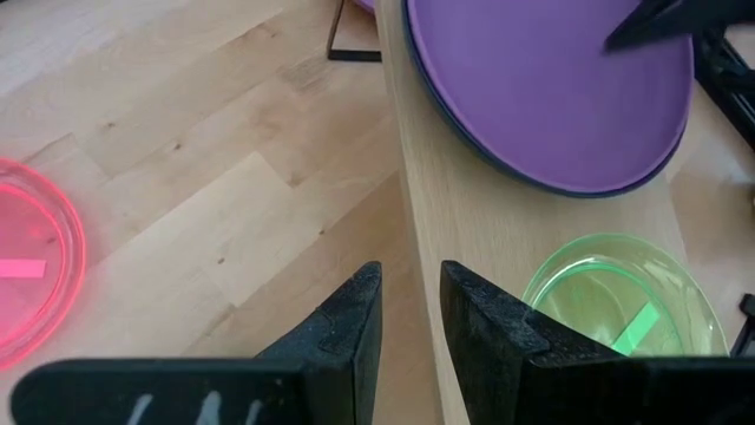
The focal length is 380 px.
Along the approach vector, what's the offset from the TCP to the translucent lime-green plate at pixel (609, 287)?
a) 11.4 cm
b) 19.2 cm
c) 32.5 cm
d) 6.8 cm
a)
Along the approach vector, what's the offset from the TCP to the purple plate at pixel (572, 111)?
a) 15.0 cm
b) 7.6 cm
a)
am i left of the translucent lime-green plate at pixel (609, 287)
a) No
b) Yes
b)
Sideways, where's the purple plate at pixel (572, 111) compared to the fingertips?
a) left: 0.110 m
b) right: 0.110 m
b)
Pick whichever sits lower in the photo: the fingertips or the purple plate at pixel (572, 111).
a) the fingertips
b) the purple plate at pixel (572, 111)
a)
